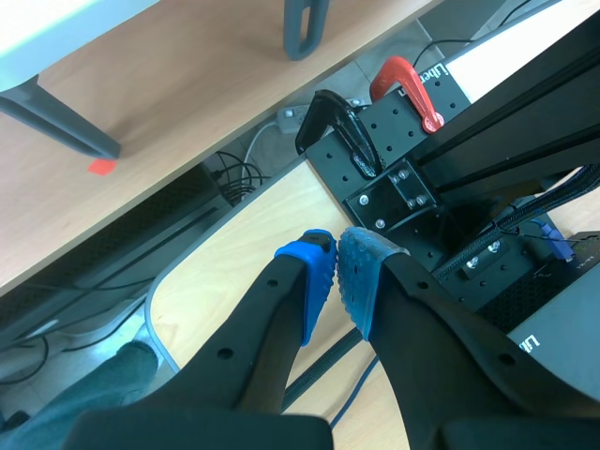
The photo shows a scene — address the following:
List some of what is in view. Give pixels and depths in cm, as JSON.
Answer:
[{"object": "red clamp", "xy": [408, 84], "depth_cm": 39.5}]

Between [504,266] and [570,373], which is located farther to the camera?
[504,266]

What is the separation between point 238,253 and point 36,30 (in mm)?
248

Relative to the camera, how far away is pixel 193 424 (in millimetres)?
46

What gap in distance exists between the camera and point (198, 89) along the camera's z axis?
15.87 inches

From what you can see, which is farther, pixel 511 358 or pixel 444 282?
pixel 444 282

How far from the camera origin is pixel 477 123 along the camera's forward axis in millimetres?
236

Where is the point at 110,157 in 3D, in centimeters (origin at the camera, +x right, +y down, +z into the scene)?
(-19.7, -7.7, 37.4)

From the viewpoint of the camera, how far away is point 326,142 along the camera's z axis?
0.397m

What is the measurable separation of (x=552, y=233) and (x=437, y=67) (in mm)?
222

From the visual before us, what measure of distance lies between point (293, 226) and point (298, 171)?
0.198ft

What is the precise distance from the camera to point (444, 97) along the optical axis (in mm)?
409

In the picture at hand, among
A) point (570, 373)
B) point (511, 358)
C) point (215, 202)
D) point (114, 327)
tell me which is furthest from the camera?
point (114, 327)

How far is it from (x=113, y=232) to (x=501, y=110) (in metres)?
0.510

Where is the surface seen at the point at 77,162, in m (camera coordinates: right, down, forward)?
(-0.239, -0.074, 0.387)

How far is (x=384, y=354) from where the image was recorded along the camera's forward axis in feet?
0.346

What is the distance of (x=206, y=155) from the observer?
416mm

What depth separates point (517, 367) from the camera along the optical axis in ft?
0.212
